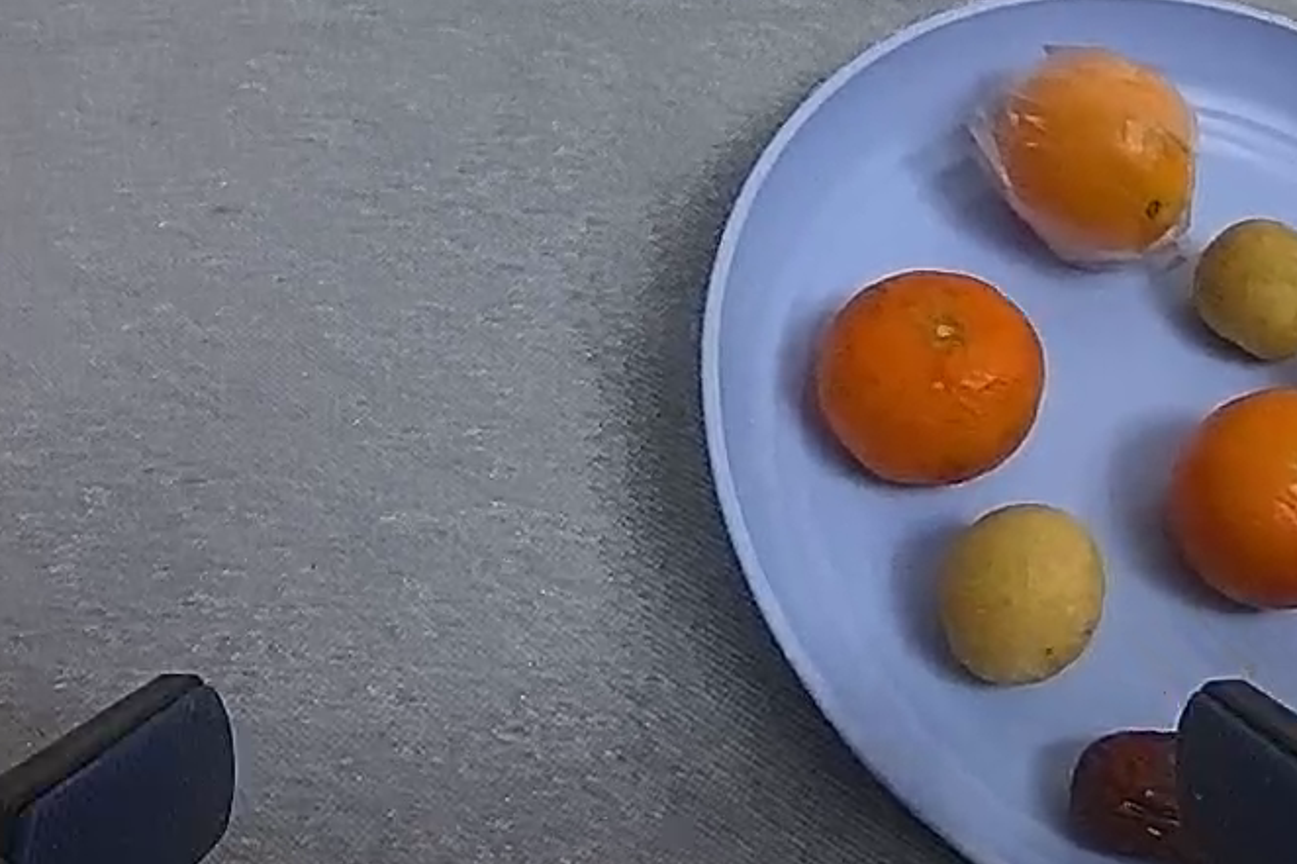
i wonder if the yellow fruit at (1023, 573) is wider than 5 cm No.
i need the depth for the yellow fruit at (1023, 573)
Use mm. 222 mm.
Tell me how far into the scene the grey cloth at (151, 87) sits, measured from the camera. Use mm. 281 mm.
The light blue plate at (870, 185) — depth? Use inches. 10.9 in.
